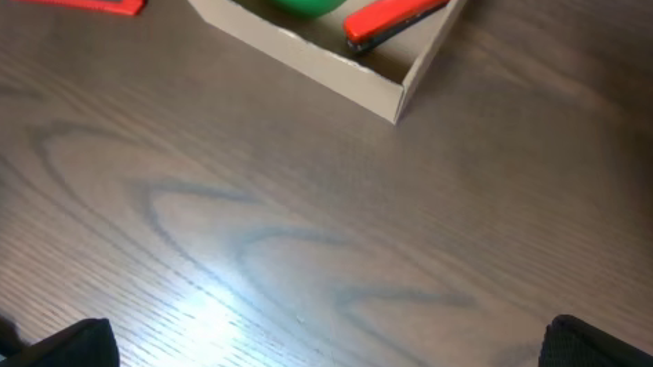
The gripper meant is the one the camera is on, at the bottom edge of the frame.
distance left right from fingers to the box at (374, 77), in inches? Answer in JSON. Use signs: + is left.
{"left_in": -1.1}
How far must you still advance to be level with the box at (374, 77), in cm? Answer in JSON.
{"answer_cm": 20.6}
